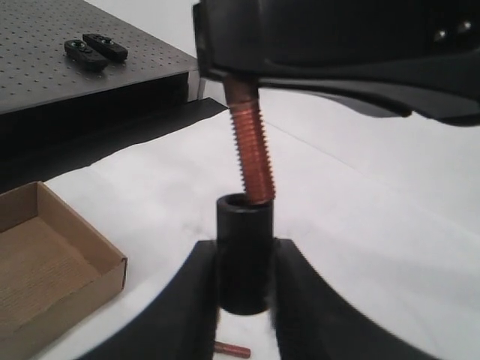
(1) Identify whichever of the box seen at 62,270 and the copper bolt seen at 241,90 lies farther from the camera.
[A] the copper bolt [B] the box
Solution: B
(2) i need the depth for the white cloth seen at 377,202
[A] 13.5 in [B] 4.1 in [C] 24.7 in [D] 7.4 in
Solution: C
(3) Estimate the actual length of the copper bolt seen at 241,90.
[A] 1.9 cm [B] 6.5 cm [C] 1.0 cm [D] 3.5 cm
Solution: D
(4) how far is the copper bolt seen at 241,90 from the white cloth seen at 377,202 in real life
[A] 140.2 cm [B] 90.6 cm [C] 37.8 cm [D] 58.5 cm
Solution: D
